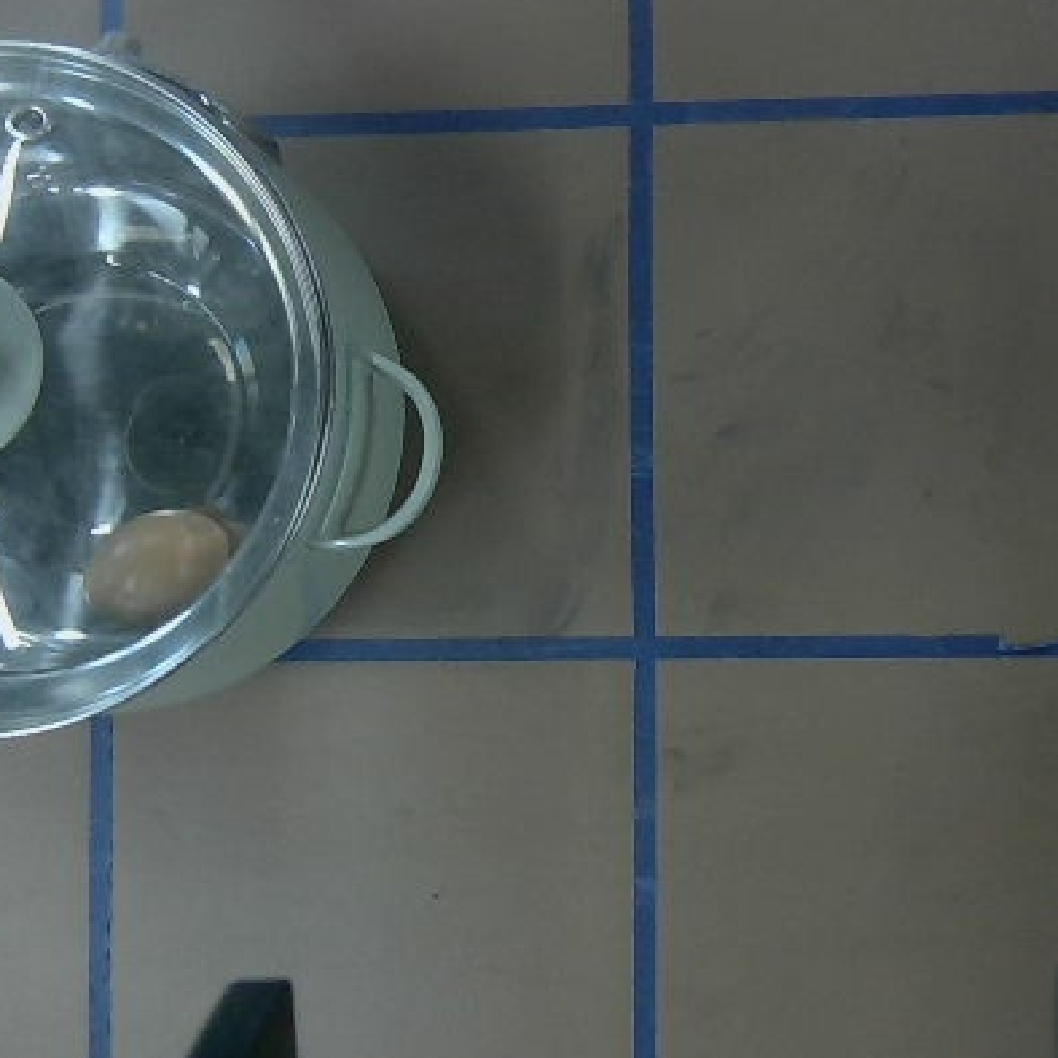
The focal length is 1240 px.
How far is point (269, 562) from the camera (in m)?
0.419
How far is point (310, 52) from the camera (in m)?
0.558
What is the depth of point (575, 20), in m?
0.552
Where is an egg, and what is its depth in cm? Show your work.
Location: (157, 565)
Edge pixels: (105, 613), (206, 513)
Apparent size = √((206 − 105)² + (613 − 513)²) = 142 px
Physical size ≈ 5.3 cm
Distance from the camera = focal length × physical size ÷ apparent size = 1240 × 5.3 ÷ 142 = 46.3 cm
